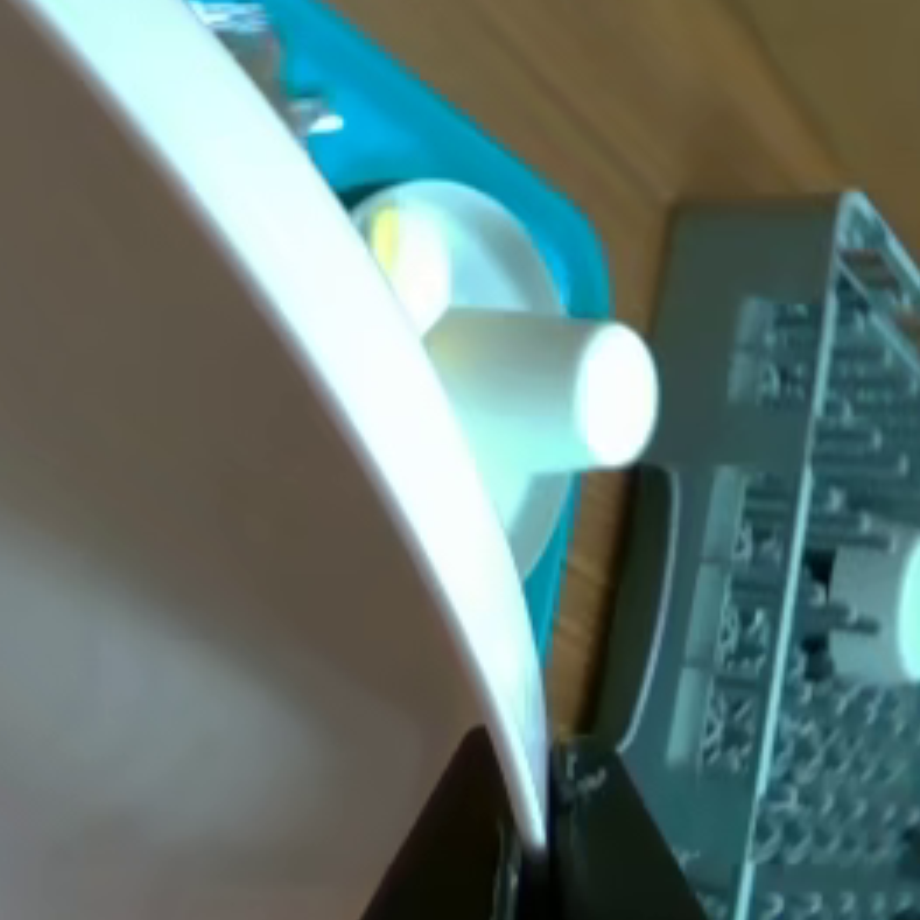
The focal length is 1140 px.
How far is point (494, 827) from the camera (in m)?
0.074
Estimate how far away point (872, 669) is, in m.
0.736
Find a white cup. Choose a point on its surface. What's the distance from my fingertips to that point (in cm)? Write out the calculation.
Where the fingertips would meet: pixel (523, 779), depth ≈ 9.5 cm
White cup: pixel (550, 376), depth ≈ 44.1 cm
Forward = object depth − fingertip depth = 44.1 − 9.5 = 34.6 cm
Right of the fingertips ≈ 0.7 cm
Down from the fingertips ≈ -3.4 cm
Distance = √(forward² + right² + down²) = √(34.6² + 0.7² + (-3.4)²) = 34.8 cm
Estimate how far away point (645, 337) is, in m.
0.644
